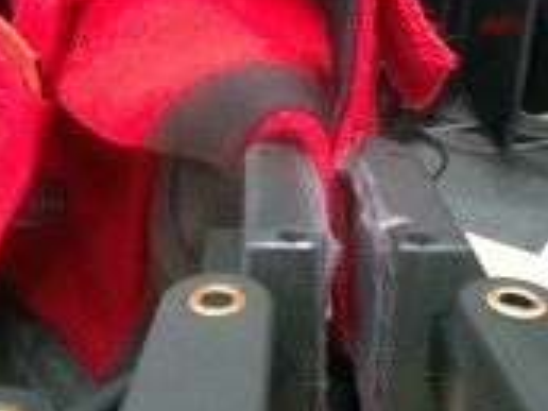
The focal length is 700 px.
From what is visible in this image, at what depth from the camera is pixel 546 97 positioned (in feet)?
7.265

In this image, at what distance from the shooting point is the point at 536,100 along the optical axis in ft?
7.324

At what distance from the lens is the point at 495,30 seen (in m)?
1.868

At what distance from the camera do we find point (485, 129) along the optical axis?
6.468ft

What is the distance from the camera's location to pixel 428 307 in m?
0.079

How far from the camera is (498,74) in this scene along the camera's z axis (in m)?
1.855

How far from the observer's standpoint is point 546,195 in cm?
187.9

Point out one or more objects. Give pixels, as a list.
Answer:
- cap [109, 97]

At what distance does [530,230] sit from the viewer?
1743 mm
